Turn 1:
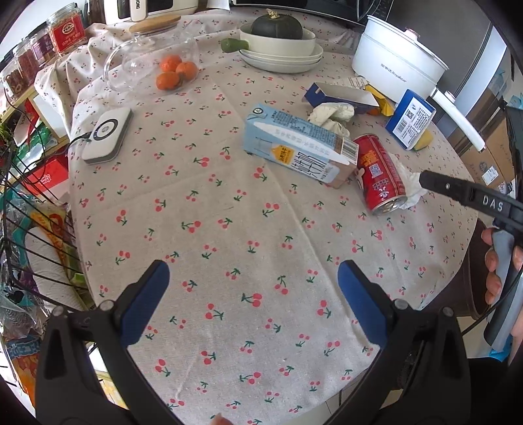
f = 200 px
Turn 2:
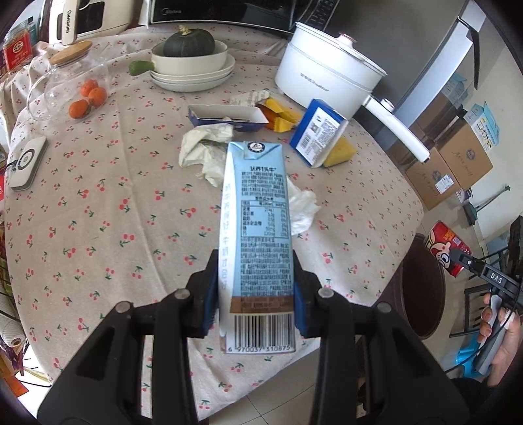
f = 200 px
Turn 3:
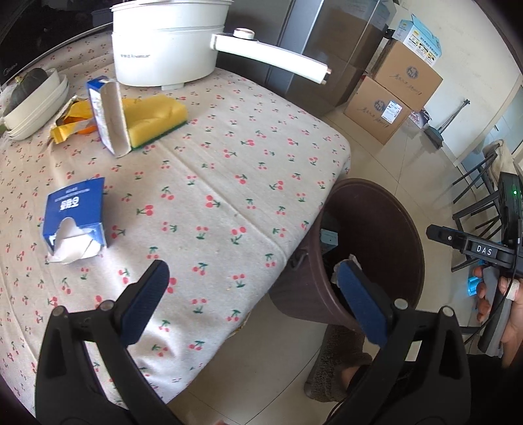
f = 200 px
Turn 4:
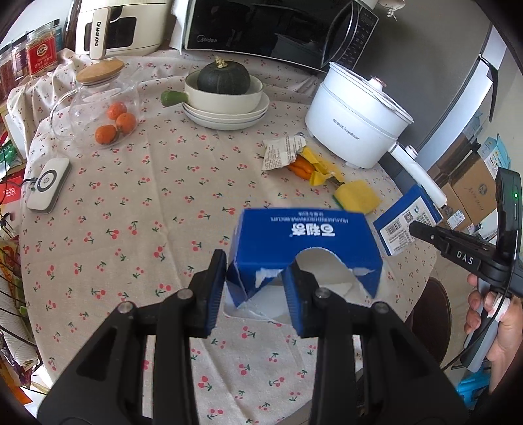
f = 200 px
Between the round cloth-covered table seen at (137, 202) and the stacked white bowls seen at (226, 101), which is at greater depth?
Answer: the stacked white bowls
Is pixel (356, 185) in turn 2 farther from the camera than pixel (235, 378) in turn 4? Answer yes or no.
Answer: yes
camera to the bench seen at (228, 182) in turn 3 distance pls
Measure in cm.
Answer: 21.2 centimeters
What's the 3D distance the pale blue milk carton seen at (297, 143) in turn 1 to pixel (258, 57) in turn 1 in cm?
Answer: 22.9 centimeters
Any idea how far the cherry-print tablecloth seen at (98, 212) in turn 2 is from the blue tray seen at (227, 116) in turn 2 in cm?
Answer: 19.7 centimeters
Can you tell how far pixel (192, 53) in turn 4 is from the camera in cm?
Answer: 32.5 centimeters
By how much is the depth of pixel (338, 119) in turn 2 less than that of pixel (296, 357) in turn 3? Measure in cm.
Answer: 17.2 centimeters
